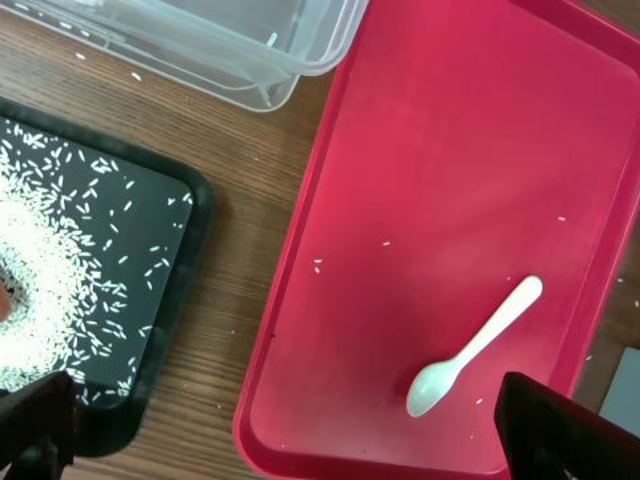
[request] Any idea how far the spot at column 583, row 330 is from the spot at column 338, row 320?
A) 24 cm
B) 11 cm
[reply] A) 24 cm
[request] If you measured from the camera, would the spot at column 579, row 427 or the spot at column 199, row 264 be closer?
A) the spot at column 579, row 427
B) the spot at column 199, row 264
[reply] A) the spot at column 579, row 427
[request] Distance, the spot at column 522, row 90 to the spot at column 579, row 427?
A) 8 cm
B) 34 cm
C) 16 cm
[reply] B) 34 cm
[request] Does the spot at column 583, row 330 lie farther from the camera than the spot at column 338, row 320?
A) Yes
B) No
[reply] A) Yes
